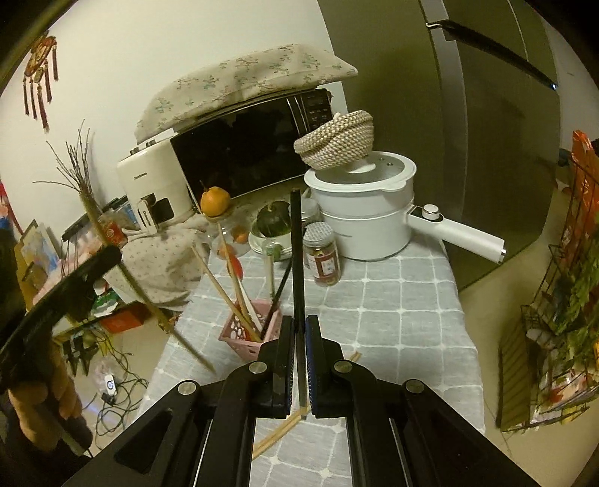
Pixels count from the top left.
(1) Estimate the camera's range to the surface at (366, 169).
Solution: That's 41.6 cm.
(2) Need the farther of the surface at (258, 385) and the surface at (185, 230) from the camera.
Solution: The surface at (185, 230), it's more distant.
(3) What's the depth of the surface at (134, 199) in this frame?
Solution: It's 58.7 cm away.
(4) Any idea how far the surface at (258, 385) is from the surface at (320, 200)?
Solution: Close to 39.0 cm.
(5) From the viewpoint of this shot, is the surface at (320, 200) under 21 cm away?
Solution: No
